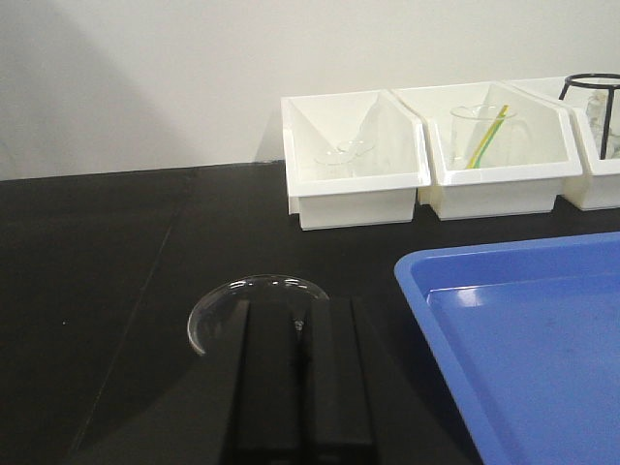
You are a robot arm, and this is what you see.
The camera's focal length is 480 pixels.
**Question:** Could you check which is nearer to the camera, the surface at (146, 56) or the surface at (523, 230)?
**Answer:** surface at (523, 230)

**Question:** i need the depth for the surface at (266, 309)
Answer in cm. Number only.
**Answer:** 10.4

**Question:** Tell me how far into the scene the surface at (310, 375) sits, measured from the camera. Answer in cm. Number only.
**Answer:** 8.6

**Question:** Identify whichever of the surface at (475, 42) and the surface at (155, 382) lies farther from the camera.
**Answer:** surface at (475, 42)

